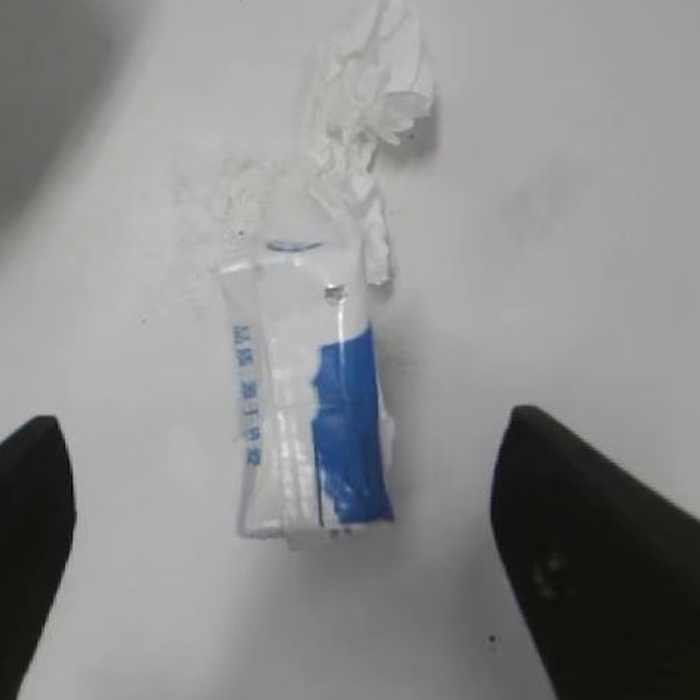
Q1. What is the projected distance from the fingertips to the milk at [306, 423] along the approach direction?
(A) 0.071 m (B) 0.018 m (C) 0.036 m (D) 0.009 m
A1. (C) 0.036 m

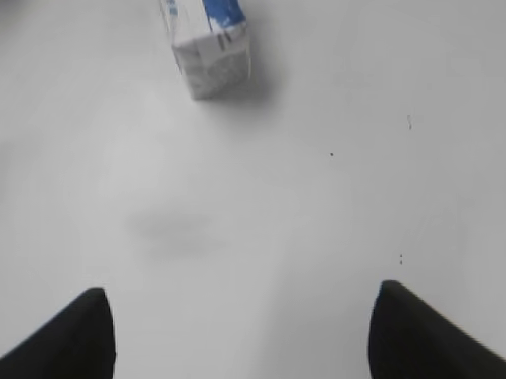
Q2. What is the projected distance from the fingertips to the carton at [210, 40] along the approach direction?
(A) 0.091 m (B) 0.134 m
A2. (B) 0.134 m

